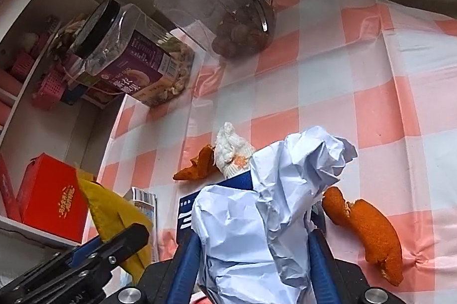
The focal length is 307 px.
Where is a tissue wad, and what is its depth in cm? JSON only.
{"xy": [230, 147], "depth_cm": 28.5}
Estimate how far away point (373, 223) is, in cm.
18.5
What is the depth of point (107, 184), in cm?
47.7
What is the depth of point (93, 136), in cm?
138.1
